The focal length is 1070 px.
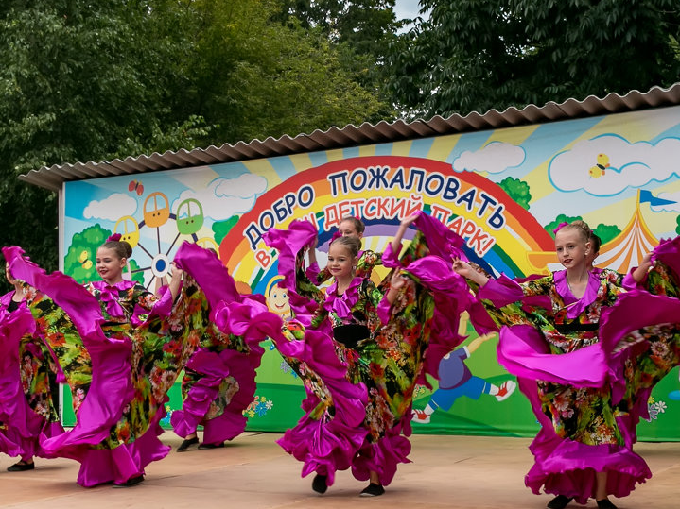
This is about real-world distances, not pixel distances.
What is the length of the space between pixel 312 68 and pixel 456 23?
412 inches

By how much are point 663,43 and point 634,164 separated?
21.0 ft

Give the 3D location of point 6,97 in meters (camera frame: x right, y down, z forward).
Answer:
(-4.56, -2.14, 14.48)

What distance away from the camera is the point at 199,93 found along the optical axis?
22048 mm

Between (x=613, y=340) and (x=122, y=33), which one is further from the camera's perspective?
(x=122, y=33)

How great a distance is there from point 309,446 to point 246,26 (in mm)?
18141

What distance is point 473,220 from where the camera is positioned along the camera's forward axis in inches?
348

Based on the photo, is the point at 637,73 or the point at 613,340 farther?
the point at 637,73

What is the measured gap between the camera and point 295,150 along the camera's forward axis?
9.69 m

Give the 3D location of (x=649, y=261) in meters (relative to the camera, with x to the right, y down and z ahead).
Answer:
(1.62, 0.03, 5.64)

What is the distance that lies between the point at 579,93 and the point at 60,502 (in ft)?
32.6

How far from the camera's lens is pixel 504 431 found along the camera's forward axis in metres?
8.67

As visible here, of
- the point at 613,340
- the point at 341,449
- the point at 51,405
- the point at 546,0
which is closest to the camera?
the point at 613,340

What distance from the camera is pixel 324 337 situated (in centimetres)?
606

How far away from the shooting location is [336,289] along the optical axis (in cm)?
648

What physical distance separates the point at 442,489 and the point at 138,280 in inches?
197

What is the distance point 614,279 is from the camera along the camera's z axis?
567 cm

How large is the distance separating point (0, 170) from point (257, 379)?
6.92 metres

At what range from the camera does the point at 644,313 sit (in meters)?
5.24

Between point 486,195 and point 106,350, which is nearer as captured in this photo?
point 106,350

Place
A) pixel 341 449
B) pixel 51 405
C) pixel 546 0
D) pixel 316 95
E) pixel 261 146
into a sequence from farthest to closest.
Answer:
pixel 316 95
pixel 546 0
pixel 261 146
pixel 51 405
pixel 341 449

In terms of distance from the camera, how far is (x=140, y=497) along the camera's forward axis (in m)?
6.55

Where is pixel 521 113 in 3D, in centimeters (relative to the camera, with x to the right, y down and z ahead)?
(143, -111, 843)
